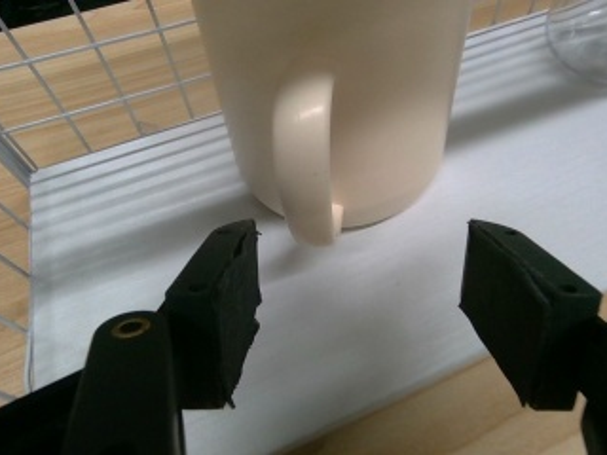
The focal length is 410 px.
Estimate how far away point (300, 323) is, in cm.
14.0
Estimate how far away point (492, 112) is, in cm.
19.2
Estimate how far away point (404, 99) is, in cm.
11.7
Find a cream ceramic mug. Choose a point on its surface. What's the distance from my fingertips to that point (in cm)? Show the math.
Where the fingertips would meet: at (355, 255), depth ≈ 11.4 cm
Cream ceramic mug: at (363, 152), depth ≈ 12.7 cm
Forward = object depth − fingertip depth = 12.7 − 11.4 = 1.3 cm
Right of the fingertips ≈ 0.3 cm
Down from the fingertips ≈ -3.1 cm
Distance = √(forward² + right² + down²) = √(1.3² + 0.3² + (-3.1)²) = 3.4 cm
